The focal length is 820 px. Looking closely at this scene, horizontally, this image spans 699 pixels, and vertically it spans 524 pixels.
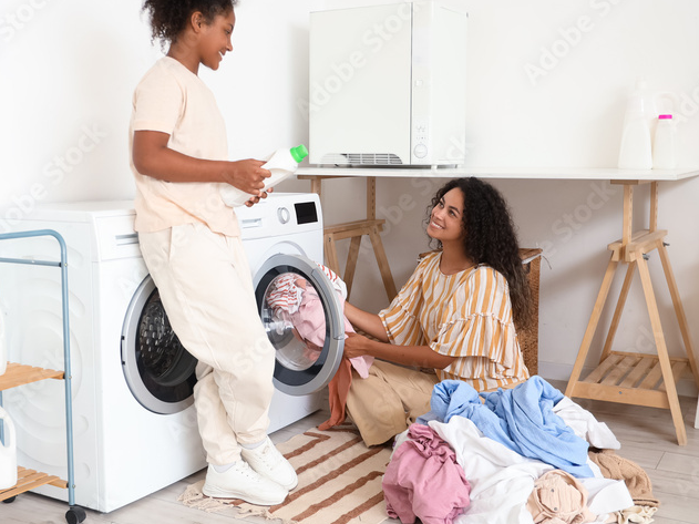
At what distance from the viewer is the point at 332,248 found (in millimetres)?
3151

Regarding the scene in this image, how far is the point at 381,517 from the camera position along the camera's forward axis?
2118 mm

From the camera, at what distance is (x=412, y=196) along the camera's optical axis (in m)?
3.67

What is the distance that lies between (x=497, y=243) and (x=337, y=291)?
19.8 inches

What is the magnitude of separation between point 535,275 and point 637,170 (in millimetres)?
516

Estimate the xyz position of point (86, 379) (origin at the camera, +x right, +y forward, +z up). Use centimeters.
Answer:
(-67, 205, -30)

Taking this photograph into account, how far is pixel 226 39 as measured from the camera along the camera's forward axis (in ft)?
7.00

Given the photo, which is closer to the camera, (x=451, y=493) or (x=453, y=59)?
(x=451, y=493)

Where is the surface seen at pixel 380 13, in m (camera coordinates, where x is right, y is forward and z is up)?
(0.11, 3.04, 0.93)

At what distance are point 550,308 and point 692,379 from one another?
22.9 inches

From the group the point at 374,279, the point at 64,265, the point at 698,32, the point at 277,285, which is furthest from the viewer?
the point at 374,279

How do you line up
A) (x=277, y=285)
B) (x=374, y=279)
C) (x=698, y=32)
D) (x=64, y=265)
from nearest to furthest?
(x=64, y=265), (x=277, y=285), (x=698, y=32), (x=374, y=279)

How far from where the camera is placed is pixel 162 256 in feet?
6.71

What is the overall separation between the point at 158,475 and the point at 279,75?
1.83m

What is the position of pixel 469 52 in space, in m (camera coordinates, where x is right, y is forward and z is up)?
(0.50, 3.45, 0.88)

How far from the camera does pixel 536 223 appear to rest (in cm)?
342

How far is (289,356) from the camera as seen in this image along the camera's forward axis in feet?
8.57

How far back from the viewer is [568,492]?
204cm

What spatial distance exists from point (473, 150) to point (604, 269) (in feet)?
2.35

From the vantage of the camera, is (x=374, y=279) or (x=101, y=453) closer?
(x=101, y=453)

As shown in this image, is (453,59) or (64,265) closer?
(64,265)

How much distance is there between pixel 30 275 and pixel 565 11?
2.29m

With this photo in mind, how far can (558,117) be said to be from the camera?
3327mm
